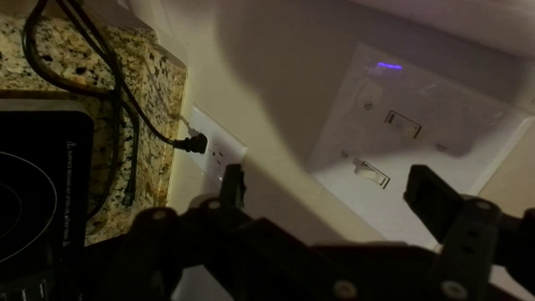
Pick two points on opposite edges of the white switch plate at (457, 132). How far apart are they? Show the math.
Real span: about 12.3 cm
Opposite edges: (327, 119), (483, 186)
Span in the image = sqrt((483 - 327)^2 + (186 - 119)^2) = 170 px
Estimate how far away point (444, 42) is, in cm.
19.8
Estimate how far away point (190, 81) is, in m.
0.435
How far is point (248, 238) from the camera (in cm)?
8.9
